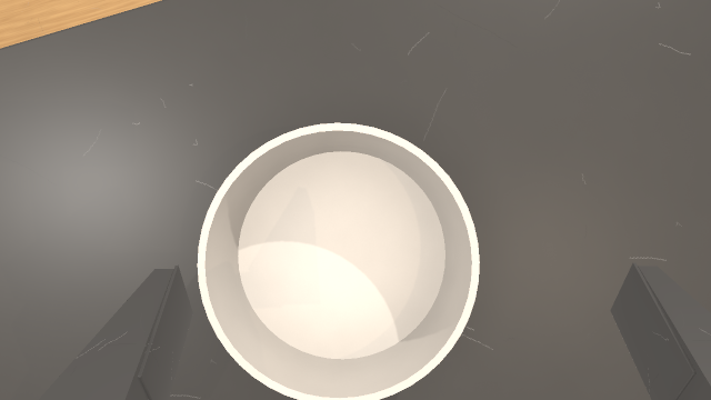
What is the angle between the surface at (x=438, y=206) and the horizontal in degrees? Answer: Roughly 82 degrees
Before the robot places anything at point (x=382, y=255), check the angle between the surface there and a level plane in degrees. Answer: Roughly 0 degrees
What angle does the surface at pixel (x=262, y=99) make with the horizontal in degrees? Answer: Roughly 0 degrees
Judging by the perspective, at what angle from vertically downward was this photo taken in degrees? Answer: Roughly 1 degree
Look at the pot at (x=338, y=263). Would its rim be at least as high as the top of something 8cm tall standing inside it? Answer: No
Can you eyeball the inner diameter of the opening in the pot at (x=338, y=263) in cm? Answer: Roughly 13cm
